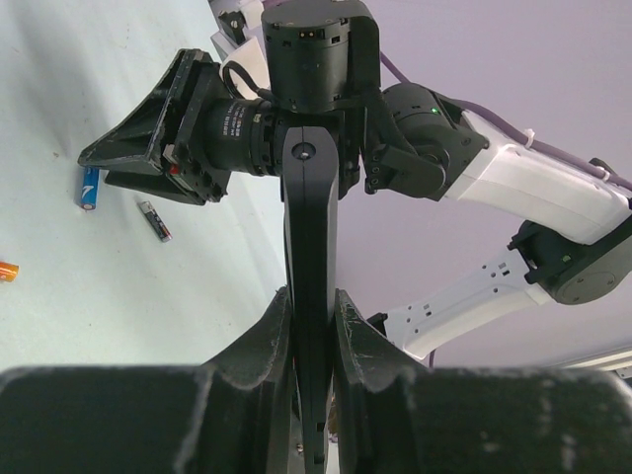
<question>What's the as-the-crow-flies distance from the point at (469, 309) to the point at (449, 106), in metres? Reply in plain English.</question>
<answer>As the crow flies, the point at (469, 309) to the point at (449, 106) is 0.250 m.</answer>
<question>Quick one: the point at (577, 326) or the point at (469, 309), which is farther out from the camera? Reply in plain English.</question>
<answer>Between the point at (469, 309) and the point at (577, 326), the one lying at greater depth is the point at (577, 326).</answer>
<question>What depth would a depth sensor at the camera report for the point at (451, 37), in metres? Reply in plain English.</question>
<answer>The z-distance from the camera to the point at (451, 37) is 0.736 m.</answer>
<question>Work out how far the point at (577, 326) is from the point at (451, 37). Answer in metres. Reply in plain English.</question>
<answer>The point at (577, 326) and the point at (451, 37) sit about 0.625 m from each other.</answer>
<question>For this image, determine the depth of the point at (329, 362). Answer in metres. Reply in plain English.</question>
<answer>The estimated depth of the point at (329, 362) from the camera is 0.116 m.</answer>
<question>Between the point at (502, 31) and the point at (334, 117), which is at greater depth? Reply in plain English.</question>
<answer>Checking the point at (502, 31) against the point at (334, 117), the farther from the camera turns out to be the point at (502, 31).</answer>
